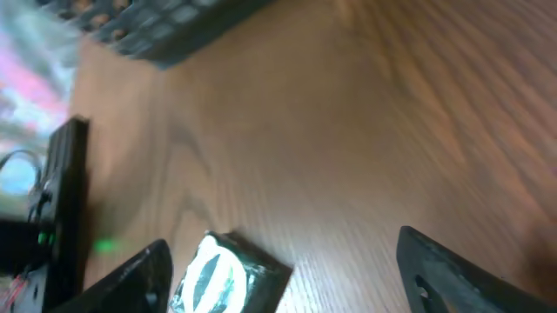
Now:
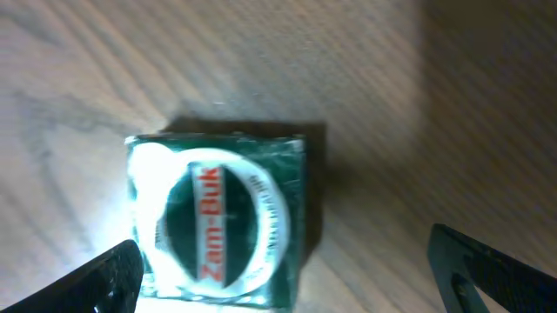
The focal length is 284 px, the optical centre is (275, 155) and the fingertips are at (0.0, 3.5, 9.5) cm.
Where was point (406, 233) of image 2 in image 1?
out of view
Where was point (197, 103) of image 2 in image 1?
[244, 229]
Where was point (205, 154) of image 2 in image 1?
[227, 253]
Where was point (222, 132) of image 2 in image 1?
[244, 247]
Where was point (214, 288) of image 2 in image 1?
out of view
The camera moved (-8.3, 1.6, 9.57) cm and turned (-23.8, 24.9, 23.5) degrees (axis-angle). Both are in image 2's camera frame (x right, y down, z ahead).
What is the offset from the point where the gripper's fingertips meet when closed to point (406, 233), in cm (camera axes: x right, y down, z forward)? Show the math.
Match in image 1: out of view, so can't triangulate
Estimated depth ≈ 11.7 cm
Right of the camera = (x - centre x) * depth / focal length = (406 - 275) * 11.7 / 284 = 5.4 cm
Down from the camera = (y - centre y) * depth / focal length = (233 - 155) * 11.7 / 284 = 3.2 cm
From the fingertips = (right, down, depth) - fingertips = (5.4, 3.2, 11.7) - (0.0, 3.5, 9.5) = (5.4, -0.3, 2.2) cm
Between the fingers? no
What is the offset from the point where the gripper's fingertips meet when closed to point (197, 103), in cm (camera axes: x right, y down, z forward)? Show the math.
Match in image 1: (244, 229)
Lens distortion: small
Without the rotation = (244, 229) rotated by (23.8, -24.9, -23.5) degrees = (121, 147)
Shift in x = 121 - 197 = -76 px
Pixels from centre = 121 - 275 = -154 px
Depth = (focal length * move right - pixels from centre * move ahead) / shift = (284 * (-8.3) - (-154) * 9.57) / (-76) = (-2357.2 - (-1473.78)) / (-76) = -883.42 / (-76) = 11.6 cm
Right of the camera = (x - centre x) * depth / focal length = (197 - 275) * 11.6 / 284 = -3.2 cm
Down from the camera = (y - centre y) * depth / focal length = (103 - 155) * 11.6 / 284 = -2.1 cm
From the fingertips = (right, down, depth) - fingertips = (-3.2, -2.1, 11.6) - (0.0, 3.5, 9.5) = (-3.2, -5.6, 2.1) cm
Between the fingers? no
